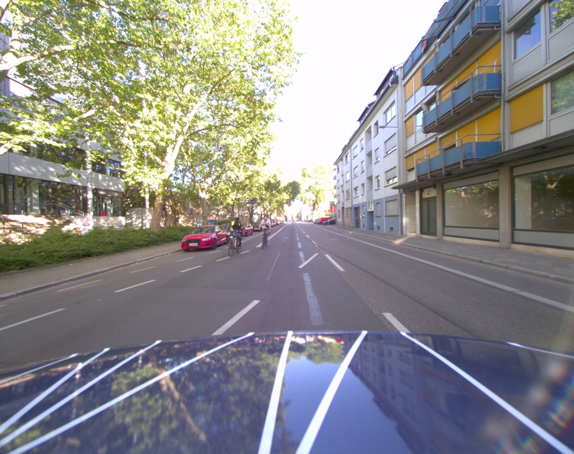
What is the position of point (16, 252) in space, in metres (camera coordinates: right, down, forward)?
(-9.86, 0.90, 8.26)

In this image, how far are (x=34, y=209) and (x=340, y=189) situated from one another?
38.6 metres

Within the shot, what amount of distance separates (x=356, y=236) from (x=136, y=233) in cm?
1713

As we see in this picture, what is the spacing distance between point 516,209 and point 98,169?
34.7 m

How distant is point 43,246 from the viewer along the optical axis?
8.72 meters

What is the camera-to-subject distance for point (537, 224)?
12441 mm

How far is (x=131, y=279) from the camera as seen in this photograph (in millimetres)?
7046

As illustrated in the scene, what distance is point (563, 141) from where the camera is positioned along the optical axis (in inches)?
235

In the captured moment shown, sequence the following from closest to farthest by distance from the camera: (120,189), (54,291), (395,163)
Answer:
(54,291) < (395,163) < (120,189)

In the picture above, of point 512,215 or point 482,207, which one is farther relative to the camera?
point 482,207

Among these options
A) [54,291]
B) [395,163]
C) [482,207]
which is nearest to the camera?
[54,291]

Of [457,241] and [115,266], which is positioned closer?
[115,266]

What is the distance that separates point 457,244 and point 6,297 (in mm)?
17127

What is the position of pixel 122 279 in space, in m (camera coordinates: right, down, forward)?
(-5.33, 1.68, 7.28)

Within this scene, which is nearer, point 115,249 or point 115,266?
point 115,266

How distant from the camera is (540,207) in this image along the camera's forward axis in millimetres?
12417

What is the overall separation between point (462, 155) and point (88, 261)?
16.4m

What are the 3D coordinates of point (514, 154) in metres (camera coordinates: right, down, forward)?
(7.92, -2.52, 7.39)

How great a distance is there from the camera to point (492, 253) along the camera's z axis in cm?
884

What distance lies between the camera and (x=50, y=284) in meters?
6.57

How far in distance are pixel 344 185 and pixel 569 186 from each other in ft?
84.6

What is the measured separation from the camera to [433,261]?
334 inches

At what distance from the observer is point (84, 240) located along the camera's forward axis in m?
10.8
